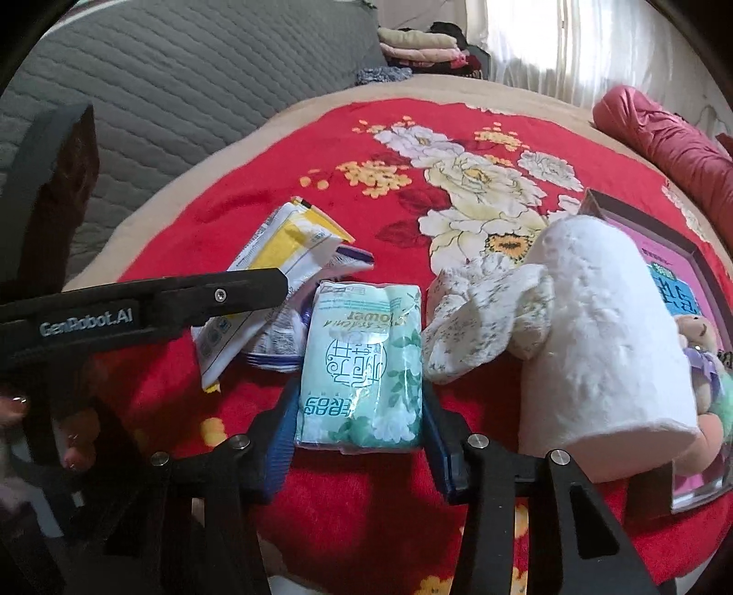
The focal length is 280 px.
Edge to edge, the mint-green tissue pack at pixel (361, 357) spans 4.8cm.
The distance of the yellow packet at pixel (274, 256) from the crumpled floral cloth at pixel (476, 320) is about 10.0cm.
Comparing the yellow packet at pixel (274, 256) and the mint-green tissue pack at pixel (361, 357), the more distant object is the yellow packet.
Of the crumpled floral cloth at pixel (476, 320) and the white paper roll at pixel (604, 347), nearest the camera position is the white paper roll.
